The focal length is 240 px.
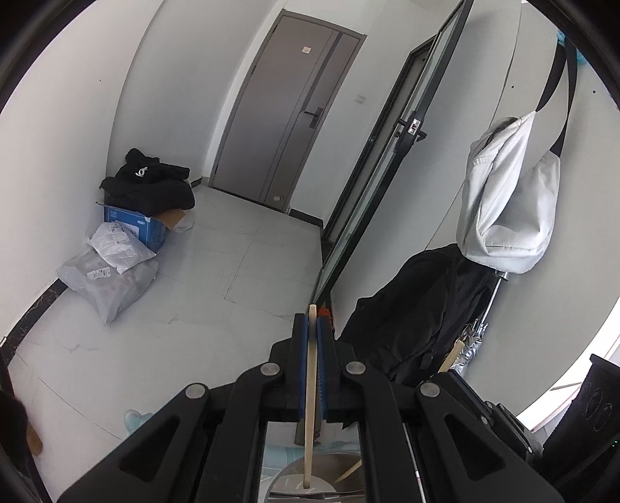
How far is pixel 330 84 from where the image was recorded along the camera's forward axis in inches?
66.98

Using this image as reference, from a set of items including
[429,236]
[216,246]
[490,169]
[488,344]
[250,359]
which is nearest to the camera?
[490,169]

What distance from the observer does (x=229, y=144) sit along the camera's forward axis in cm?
200.6

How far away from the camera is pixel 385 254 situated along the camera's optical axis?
0.87 metres

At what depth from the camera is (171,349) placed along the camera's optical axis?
29.11 inches

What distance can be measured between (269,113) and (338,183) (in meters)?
0.96

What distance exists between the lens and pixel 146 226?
0.90 m

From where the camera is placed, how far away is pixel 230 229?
1.67 m

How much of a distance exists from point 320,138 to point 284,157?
387 mm

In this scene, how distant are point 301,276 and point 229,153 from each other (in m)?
1.46

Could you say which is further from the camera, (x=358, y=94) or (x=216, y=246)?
(x=358, y=94)

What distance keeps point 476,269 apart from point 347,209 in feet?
5.19

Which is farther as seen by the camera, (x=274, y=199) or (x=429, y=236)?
(x=274, y=199)

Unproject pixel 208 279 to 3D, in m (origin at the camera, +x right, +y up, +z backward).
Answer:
(-0.513, -0.078, -1.142)

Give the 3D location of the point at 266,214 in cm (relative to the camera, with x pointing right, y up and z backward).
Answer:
(-40.0, 46.1, -216.5)

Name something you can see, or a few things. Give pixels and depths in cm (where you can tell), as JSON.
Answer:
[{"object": "round metal container", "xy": [310, 480]}, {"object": "tiled floor", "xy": [240, 263], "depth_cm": 137.7}, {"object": "blue box", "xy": [136, 228], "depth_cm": 89.7}]

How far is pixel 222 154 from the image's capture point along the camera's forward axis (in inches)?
81.03

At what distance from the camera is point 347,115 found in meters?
1.85
